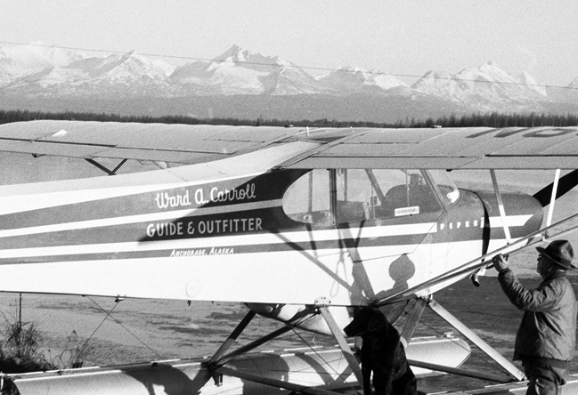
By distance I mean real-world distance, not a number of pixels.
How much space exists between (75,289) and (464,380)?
4485 millimetres

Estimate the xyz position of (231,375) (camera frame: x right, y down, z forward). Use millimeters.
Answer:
(-500, 1545, 9449)

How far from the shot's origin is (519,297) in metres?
7.88

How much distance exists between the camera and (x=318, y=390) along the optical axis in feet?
30.9

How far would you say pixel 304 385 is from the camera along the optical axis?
9.68 m

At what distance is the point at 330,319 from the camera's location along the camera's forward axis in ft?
29.2

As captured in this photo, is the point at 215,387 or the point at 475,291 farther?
the point at 475,291

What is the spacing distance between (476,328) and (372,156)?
514 centimetres

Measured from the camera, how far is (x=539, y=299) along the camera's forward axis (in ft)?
25.9

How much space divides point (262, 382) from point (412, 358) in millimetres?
2065

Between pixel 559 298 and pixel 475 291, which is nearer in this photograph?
pixel 559 298

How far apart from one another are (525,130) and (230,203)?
9.65ft

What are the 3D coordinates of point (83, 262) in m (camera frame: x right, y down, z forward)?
(-1.50, 0.47, 7.95)

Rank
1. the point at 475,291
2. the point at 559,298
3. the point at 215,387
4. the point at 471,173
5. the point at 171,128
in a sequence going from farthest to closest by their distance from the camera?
the point at 471,173 → the point at 475,291 → the point at 171,128 → the point at 215,387 → the point at 559,298

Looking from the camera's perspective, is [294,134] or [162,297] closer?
[162,297]

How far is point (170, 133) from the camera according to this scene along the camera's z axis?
1208 centimetres

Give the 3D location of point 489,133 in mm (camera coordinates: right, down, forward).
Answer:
(1743, -553, 9856)

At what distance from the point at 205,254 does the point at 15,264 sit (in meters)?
1.44

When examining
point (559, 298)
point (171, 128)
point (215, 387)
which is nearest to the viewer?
point (559, 298)

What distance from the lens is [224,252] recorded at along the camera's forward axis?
840 cm

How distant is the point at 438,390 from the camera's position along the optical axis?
1043cm

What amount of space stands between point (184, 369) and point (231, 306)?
6.06 m

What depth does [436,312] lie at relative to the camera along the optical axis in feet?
29.7
